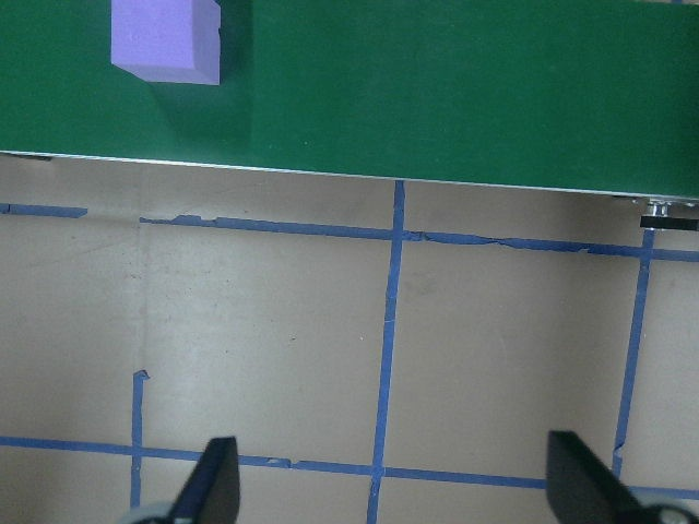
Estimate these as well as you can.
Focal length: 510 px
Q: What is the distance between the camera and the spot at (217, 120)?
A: 40.9 cm
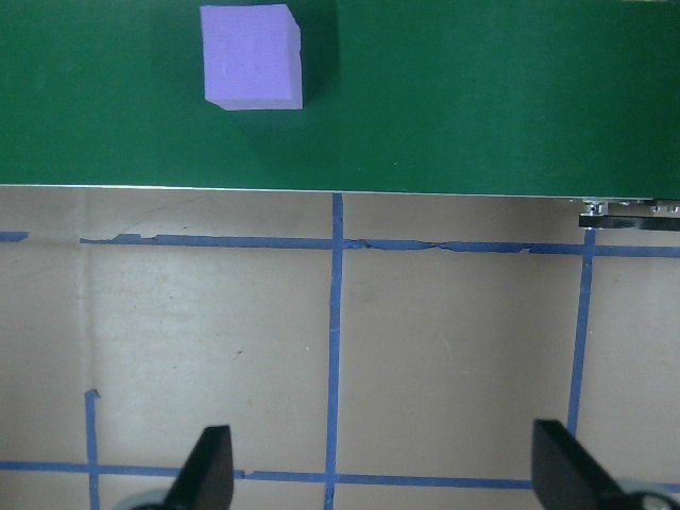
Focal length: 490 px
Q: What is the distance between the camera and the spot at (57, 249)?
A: 48.6 cm
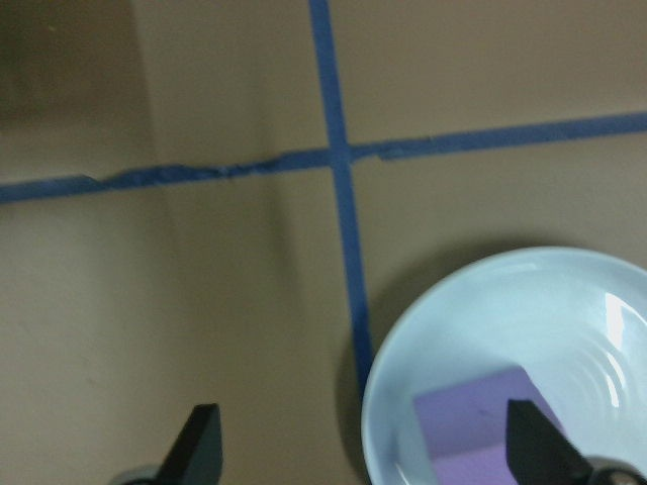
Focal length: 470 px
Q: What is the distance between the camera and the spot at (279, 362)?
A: 27.0 cm
